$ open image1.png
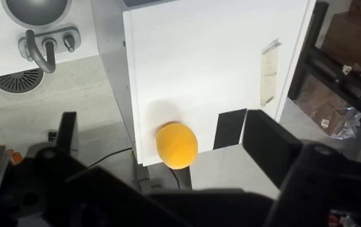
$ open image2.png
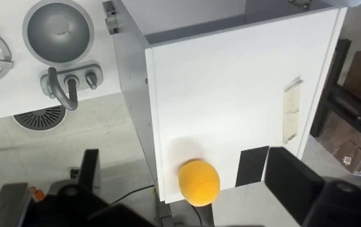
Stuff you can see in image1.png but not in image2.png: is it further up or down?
Down.
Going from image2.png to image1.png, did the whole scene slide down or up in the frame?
Up.
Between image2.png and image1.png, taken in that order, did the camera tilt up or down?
Down.
